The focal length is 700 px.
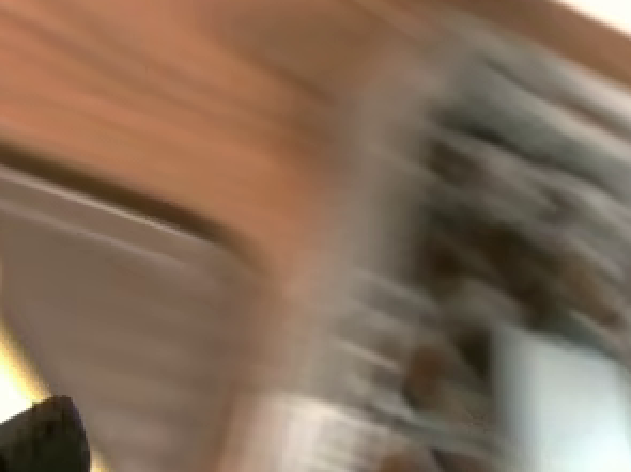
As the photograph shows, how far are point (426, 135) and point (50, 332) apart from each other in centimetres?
20.6

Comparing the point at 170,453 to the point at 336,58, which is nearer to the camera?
the point at 170,453

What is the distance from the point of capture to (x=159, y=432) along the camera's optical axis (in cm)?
32.3

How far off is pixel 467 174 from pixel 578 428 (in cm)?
14.9

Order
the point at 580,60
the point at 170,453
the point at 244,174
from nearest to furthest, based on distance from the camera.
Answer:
the point at 170,453
the point at 244,174
the point at 580,60

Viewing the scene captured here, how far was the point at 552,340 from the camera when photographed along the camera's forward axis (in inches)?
14.34

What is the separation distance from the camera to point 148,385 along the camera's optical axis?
325 mm

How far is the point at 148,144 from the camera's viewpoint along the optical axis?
0.345 metres

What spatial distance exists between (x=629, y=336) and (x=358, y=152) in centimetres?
18.4

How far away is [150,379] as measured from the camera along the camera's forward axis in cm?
32.6

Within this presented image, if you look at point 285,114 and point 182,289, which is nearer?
point 182,289

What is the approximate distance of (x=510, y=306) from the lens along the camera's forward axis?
1.191 ft

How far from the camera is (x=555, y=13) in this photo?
41.9 cm

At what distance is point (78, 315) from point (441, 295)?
6.75 inches

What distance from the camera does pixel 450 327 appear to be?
1.165ft

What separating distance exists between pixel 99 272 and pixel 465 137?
7.79 inches

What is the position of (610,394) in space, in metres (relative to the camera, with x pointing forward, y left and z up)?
(0.366, -0.162, -0.087)

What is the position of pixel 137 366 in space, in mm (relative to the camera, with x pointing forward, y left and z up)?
(326, 77, -58)

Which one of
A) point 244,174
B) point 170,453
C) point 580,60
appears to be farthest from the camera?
point 580,60

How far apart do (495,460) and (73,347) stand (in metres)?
0.207

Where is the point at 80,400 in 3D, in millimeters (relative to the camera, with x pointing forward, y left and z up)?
(318, 99, -70)

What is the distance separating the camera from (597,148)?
366 mm

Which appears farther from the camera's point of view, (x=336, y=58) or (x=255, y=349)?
(x=336, y=58)
